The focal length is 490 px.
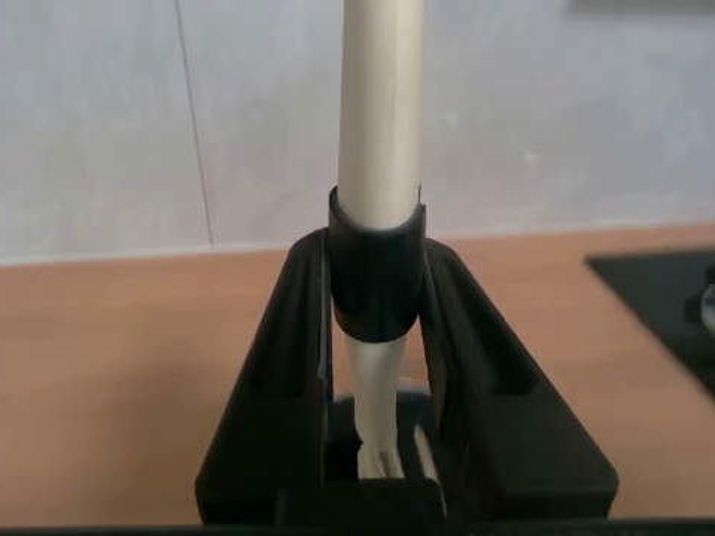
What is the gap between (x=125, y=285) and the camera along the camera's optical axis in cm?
54.1

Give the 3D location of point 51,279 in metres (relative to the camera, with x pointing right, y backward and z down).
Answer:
(-0.352, -0.533, 0.013)

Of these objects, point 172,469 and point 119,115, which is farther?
point 119,115

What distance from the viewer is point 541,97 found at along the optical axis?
609 mm

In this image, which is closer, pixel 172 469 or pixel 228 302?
pixel 172 469

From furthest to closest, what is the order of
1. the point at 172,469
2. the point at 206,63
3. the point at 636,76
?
the point at 636,76 → the point at 206,63 → the point at 172,469

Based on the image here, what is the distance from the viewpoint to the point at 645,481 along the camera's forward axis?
1.411 ft

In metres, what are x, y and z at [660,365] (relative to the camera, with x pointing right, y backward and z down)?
(0.335, -0.546, 0.109)

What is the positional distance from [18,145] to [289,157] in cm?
29.6

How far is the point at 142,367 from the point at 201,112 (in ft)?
0.921

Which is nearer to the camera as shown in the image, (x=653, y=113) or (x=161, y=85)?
(x=161, y=85)

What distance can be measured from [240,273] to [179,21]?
27.7 centimetres

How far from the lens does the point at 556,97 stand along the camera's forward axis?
2.015 ft

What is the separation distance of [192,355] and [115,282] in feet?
0.497

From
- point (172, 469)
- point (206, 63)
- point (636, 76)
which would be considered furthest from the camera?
point (636, 76)

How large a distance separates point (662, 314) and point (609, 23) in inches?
13.96

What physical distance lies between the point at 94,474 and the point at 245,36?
16.99 inches

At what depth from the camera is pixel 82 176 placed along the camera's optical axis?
1.779ft

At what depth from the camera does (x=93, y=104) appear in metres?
0.498

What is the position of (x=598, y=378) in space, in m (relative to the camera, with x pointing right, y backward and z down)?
(0.253, -0.518, 0.118)

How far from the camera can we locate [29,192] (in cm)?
54.1

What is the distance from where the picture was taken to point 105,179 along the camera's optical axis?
55.1 cm

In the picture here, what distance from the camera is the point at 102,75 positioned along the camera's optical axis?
483 millimetres
